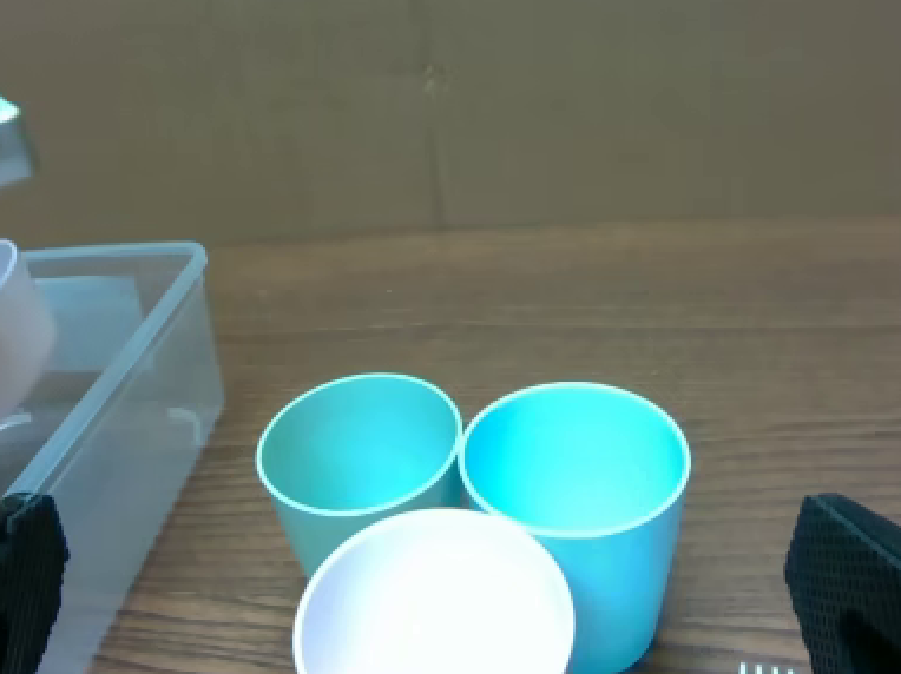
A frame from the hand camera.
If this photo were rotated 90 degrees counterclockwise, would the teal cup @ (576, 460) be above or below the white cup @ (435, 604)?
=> Above
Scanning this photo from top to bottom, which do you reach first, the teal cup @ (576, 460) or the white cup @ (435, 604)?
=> The teal cup
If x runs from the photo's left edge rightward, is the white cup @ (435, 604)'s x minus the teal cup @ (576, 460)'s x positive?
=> No
